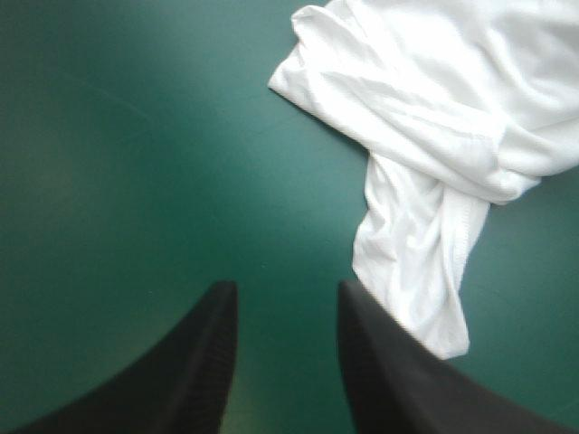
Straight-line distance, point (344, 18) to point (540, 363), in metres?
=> around 0.28 m
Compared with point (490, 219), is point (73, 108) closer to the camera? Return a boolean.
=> false
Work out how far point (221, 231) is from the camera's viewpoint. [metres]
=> around 0.34 m
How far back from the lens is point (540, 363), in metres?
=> around 0.30 m
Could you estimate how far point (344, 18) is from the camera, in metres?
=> around 0.34 m
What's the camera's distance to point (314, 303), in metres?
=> around 0.32 m
